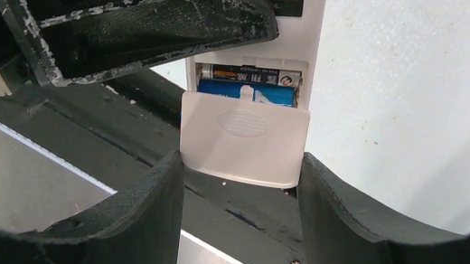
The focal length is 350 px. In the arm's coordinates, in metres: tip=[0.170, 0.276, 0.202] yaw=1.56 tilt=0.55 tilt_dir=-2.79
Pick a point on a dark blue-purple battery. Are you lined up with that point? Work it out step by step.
Dark blue-purple battery: at (222, 88)
Where the gripper would land: (241, 157)
Error right in the image ≈ -0.007 m
Error up in the image ≈ 0.030 m
Image right, in the arm's axes = (cos(yaw), sin(yaw)) = (cos(1.56), sin(1.56)) = (0.011, 1.000)
Image up, in the arm's axes = (-sin(yaw), cos(yaw)) = (-1.000, 0.011)
Move = error right × image right + error up × image up = -0.007 × (0.011, 1.000) + 0.030 × (-1.000, 0.011) = (-0.030, -0.007) m
New position = tip + move = (0.170, 0.276) + (-0.030, -0.007) = (0.140, 0.269) m
Distance to move = √((-0.030)² + (-0.007)²) = 0.031 m
Lined up (within 0.02 m)? 0.031 ≥ 0.02, so no
